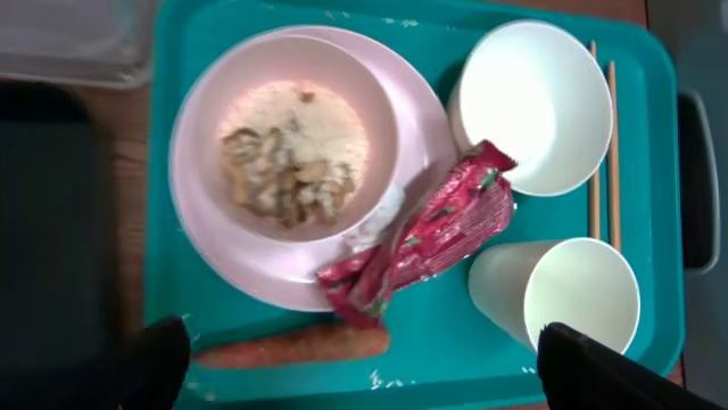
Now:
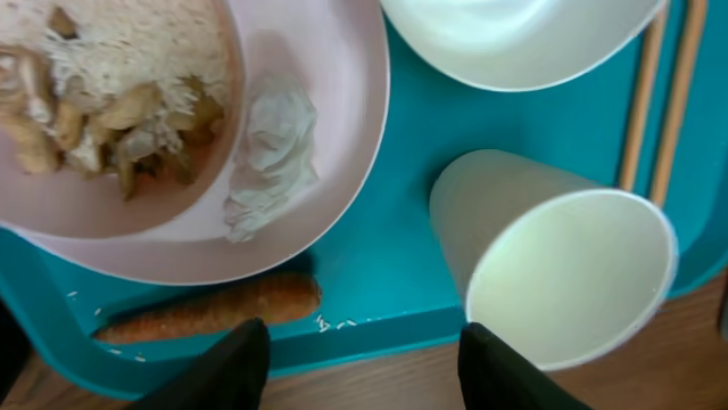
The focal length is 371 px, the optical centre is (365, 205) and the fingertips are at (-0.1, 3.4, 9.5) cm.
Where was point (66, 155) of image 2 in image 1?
[255, 197]
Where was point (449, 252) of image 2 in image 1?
[491, 306]
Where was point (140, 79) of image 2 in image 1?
[322, 157]
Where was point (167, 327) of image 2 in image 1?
[264, 350]
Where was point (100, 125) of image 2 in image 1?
[294, 177]
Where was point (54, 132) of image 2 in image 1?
[258, 179]
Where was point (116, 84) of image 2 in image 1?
[309, 157]
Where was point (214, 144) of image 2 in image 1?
[344, 207]
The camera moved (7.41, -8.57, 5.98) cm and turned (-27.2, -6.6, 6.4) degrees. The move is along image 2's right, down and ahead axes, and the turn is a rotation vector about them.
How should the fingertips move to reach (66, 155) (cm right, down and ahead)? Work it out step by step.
Match in image 1: (255, 197)
Lens distortion: small
Without the rotation = (255, 197) rotated by (27.2, 6.6, -6.4) degrees = (279, 20)
Disparity in x = 279 − 66 = 213 px
Pixels from centre = 279 − 365 = -86 px
Depth = (focal length × move right − pixels from centre × move ahead) ÷ disparity = (371 × 7.41 − (-86) × 5.98) ÷ 213 = (2749.11 − (-514.28)) ÷ 213 = 3263.39 ÷ 213 = 15.3 cm
Right of the camera ≈ -12.5 cm
Down from the camera ≈ -2.1 cm
From the fingertips = (right, down, depth) − fingertips = (-12.5, -2.1, 15.3) − (-0.1, 3.4, 9.5) = (-12.4, -5.5, 5.8) cm
If I closed now, would that point be between the fingertips? no
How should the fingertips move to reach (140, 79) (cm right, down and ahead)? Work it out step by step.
Match in image 1: (322, 157)
Lens distortion: small
Without the rotation = (322, 157) rotated by (27.2, 6.6, -6.4) degrees = (344, -45)
Disparity in x = 344 − 140 = 204 px
Pixels from centre = 344 − 365 = -21 px
Depth = (focal length × move right − pixels from centre × move ahead) ÷ disparity = (371 × 7.41 − (-21) × 5.98) ÷ 204 = (2749.11 − (-125.58)) ÷ 204 = 2874.69 ÷ 204 = 14.1 cm
Right of the camera ≈ -8.7 cm
Down from the camera ≈ -4.9 cm
From the fingertips = (right, down, depth) − fingertips = (-8.7, -4.9, 14.1) − (-0.1, 3.4, 9.5) = (-8.6, -8.3, 4.6) cm
If I closed now, would that point be between the fingertips? no
